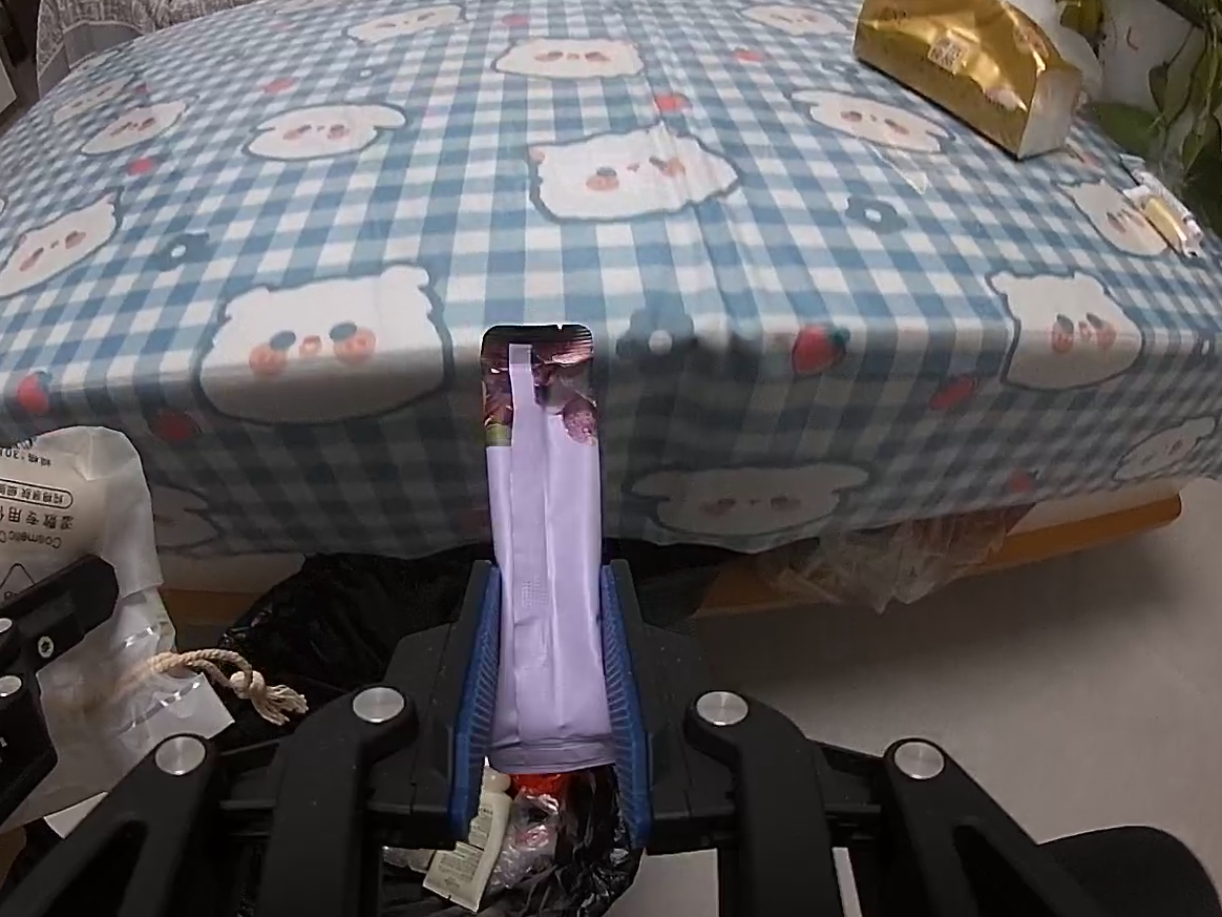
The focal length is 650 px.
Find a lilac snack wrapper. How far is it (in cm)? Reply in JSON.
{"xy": [542, 416], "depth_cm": 14.4}
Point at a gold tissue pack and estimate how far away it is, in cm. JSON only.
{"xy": [950, 41], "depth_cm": 32.4}
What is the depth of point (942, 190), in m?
0.288
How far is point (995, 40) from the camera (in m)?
0.297
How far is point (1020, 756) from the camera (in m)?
0.499
